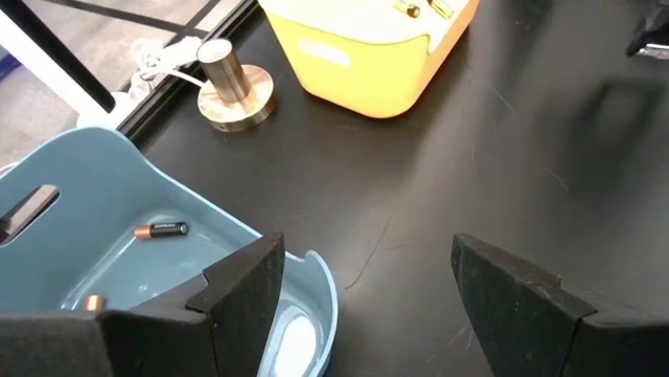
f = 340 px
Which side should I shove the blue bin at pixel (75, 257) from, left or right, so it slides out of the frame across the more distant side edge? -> left
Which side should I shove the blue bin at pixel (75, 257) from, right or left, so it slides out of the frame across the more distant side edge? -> left
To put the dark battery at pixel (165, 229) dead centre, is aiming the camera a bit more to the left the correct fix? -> yes
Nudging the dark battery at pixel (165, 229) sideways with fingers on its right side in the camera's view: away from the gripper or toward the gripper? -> away from the gripper
